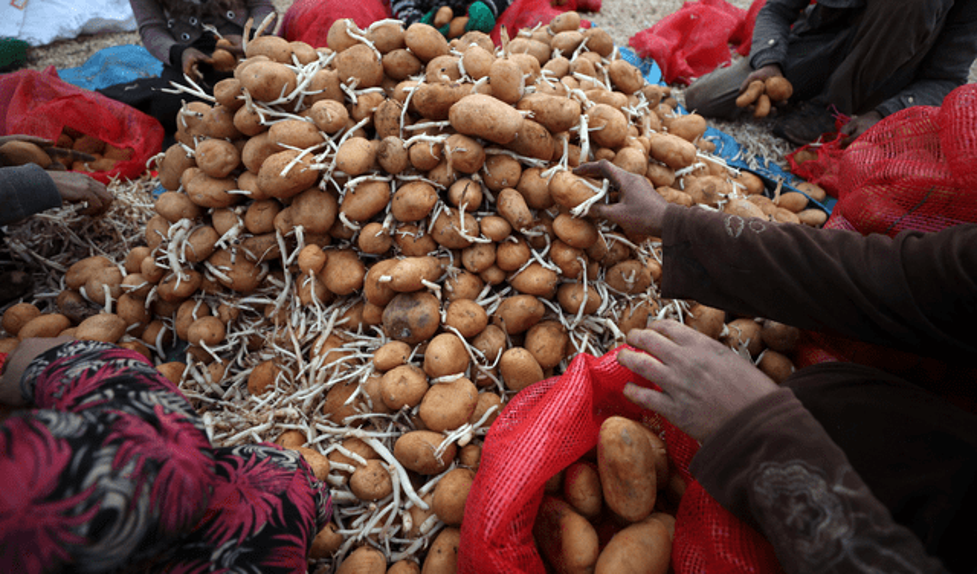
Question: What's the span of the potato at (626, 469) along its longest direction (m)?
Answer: 0.110m.

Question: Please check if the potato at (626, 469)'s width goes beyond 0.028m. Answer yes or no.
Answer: Yes.

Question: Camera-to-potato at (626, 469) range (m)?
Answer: 0.545m.

